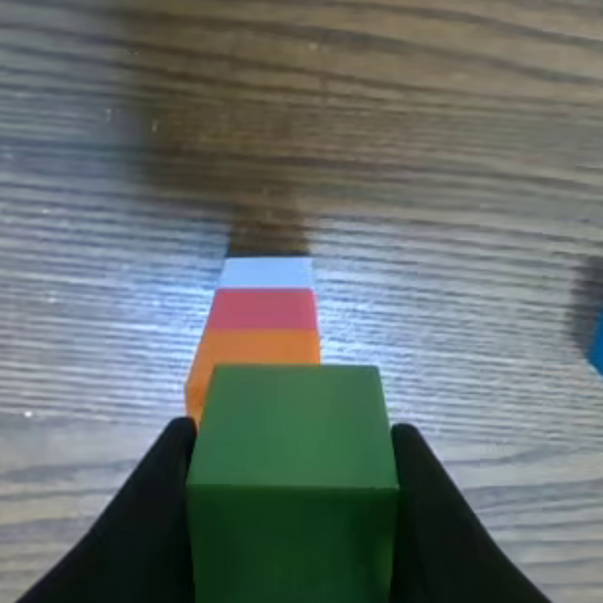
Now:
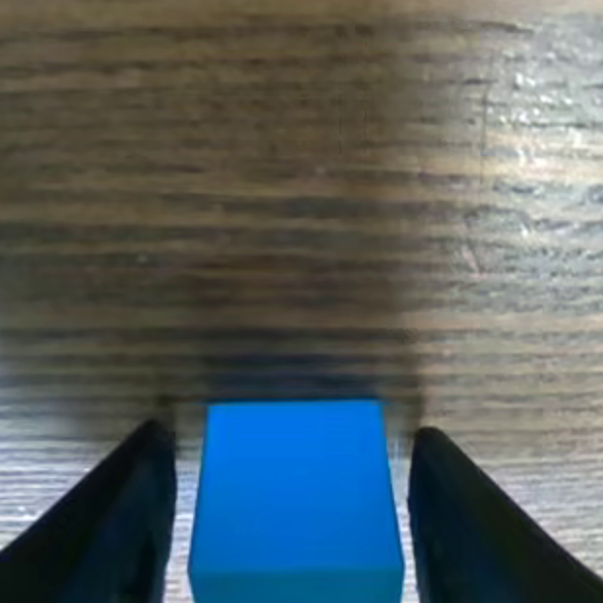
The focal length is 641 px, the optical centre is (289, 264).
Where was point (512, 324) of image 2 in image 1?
out of view
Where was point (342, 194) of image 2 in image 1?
out of view
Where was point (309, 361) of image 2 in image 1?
out of view
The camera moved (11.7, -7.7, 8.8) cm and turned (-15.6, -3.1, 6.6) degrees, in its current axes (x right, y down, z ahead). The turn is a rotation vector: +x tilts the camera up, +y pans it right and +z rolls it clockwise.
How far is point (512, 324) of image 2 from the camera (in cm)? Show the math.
Same point in image 1: out of view, so can't triangulate
Estimated depth ≈ 8.7 cm
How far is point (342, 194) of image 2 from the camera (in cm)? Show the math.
Same point in image 1: out of view, so can't triangulate
Estimated depth ≈ 7.6 cm
